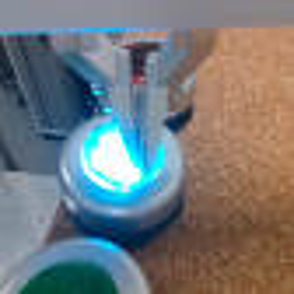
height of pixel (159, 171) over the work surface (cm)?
3.7

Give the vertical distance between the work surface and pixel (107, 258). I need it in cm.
3.6

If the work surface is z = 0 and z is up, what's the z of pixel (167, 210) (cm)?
2.2

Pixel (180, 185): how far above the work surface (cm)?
2.9

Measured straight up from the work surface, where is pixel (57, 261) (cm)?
3.7

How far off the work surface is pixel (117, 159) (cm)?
4.2

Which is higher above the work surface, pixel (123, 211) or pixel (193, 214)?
pixel (123, 211)

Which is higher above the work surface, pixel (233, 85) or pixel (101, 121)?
pixel (101, 121)

